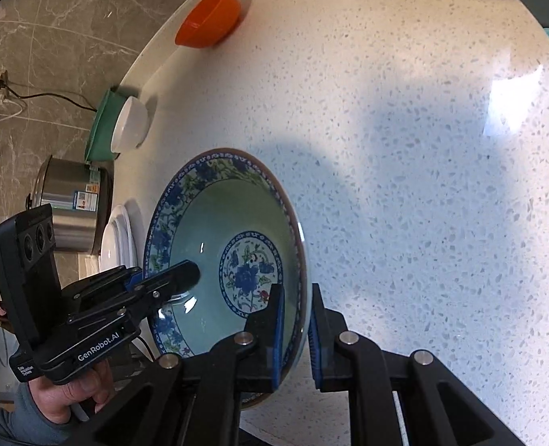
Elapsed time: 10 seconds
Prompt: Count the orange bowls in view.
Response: One

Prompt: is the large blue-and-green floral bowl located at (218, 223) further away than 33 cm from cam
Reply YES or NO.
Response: NO

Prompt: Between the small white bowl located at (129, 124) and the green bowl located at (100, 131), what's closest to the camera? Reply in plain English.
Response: Of the small white bowl located at (129, 124) and the green bowl located at (100, 131), the lower depth value goes to the small white bowl.

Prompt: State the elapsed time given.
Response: 10 seconds

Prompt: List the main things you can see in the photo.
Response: Floral dish, bowls, metal pot, black gripper, speckled countertop

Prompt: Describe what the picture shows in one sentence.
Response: A black gripper is at a blue-patterned, pale green dish on a speckled countertop, with a metal pot and colorful bowls in the background.

